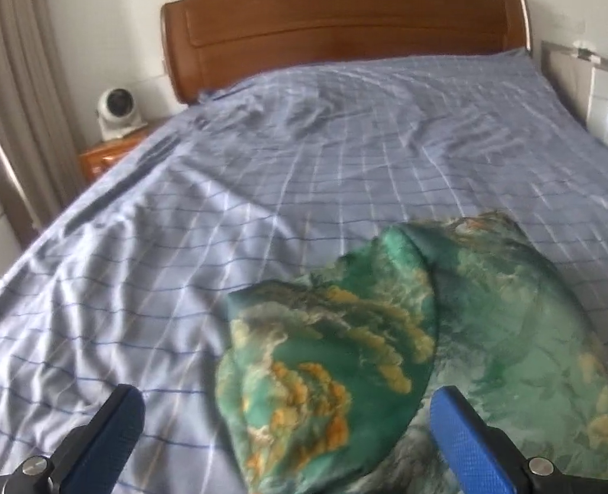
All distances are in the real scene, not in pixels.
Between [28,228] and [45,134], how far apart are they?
1.761 ft

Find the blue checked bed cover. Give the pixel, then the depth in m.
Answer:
(170,227), 0.562 m

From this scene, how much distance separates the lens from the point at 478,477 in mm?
73

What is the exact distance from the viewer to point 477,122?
933 mm

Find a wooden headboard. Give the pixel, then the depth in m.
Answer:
(342, 20), 1.469 m

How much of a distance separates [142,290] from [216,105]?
1.192m

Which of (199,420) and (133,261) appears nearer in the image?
(199,420)

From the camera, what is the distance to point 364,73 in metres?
1.354

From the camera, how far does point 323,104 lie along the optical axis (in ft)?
3.694

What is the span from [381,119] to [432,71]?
59.5cm

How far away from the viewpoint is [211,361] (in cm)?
32.7

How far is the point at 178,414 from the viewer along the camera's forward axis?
10.95 inches

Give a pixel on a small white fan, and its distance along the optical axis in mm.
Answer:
(120, 112), 1698 mm

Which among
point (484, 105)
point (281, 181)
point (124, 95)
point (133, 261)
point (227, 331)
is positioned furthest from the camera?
point (124, 95)

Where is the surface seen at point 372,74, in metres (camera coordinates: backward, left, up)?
(-1.329, -0.278, 0.690)

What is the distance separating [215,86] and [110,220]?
127.9cm

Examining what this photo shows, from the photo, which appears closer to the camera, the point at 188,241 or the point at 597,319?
the point at 597,319

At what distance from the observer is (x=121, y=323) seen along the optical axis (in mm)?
378

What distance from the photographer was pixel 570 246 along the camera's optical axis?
41.3 centimetres

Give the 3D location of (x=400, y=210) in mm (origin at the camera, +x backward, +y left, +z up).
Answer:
(-546, -148, 58)
